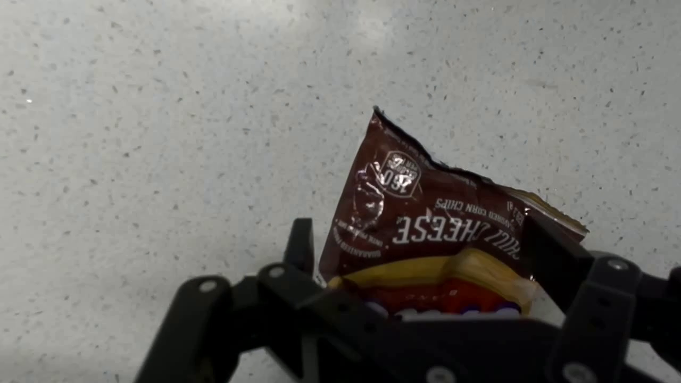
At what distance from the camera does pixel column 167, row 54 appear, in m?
around 0.182m

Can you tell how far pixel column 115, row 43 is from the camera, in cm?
around 17.9cm

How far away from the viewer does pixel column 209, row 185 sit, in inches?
around 7.5in

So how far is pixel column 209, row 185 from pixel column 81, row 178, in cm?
around 5.9cm

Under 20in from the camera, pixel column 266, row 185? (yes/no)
yes

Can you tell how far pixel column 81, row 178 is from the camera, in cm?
around 18.5cm

